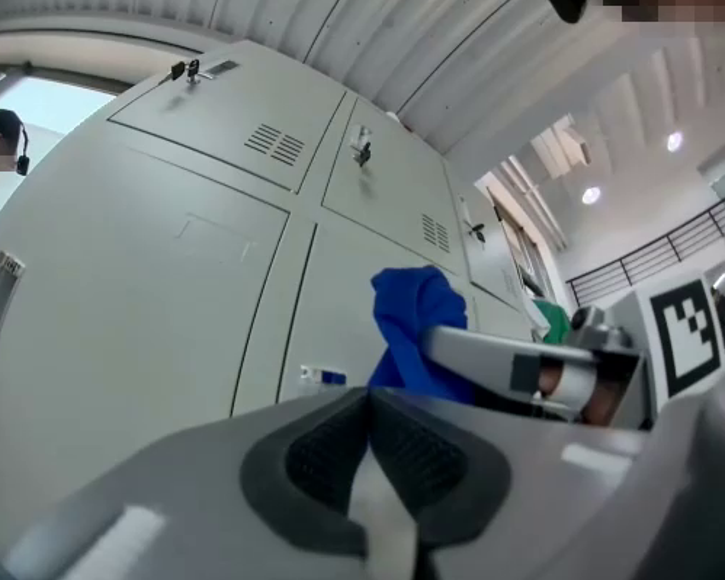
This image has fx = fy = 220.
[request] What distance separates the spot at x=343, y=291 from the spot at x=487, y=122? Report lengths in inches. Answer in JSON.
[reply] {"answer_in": 67}
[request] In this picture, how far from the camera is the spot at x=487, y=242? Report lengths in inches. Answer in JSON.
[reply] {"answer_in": 20}
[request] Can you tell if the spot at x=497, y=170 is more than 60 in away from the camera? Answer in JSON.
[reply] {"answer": true}
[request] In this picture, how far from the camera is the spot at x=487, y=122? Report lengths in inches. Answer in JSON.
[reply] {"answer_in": 45}
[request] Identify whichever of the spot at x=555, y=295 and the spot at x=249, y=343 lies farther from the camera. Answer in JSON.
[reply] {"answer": "spot at x=555, y=295"}
